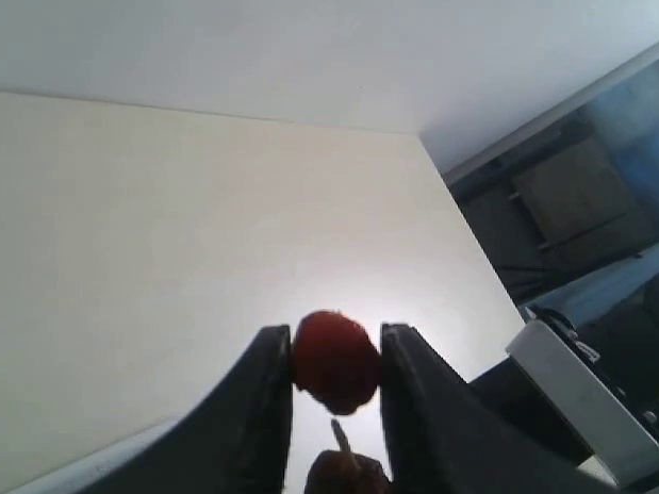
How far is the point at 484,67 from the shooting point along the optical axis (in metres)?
0.774

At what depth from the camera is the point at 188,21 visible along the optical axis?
1.227 feet

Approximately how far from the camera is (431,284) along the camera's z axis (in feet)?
2.323

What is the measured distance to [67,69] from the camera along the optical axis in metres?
0.367

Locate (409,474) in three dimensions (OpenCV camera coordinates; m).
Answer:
(0.013, 0.038, 0.091)

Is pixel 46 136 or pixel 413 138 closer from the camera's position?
pixel 46 136

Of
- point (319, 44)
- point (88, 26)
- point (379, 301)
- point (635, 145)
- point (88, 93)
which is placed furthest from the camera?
point (635, 145)

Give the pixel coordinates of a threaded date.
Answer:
(345, 479)

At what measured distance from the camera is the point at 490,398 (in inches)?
9.41

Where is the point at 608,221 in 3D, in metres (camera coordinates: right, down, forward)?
(1.828, -0.166, 3.461)

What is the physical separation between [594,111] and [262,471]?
12.875ft

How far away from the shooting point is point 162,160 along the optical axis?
1.443ft

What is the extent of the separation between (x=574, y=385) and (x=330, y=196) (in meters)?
0.436

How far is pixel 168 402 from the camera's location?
338 millimetres

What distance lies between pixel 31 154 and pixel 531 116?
46.28 inches

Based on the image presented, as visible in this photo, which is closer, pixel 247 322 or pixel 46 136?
pixel 46 136

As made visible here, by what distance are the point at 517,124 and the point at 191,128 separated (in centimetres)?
100.2

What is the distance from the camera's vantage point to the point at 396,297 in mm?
620
